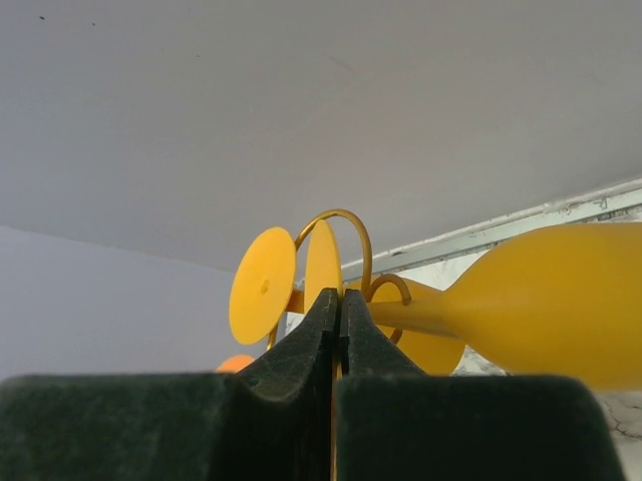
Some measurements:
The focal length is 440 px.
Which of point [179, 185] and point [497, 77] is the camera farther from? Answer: point [179, 185]
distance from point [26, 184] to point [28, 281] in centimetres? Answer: approximately 24.8 cm
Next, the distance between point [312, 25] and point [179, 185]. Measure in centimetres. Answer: approximately 30.8 cm
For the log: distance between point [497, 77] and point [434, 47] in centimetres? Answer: approximately 5.7 cm
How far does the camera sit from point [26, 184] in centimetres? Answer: approximately 56.2 cm
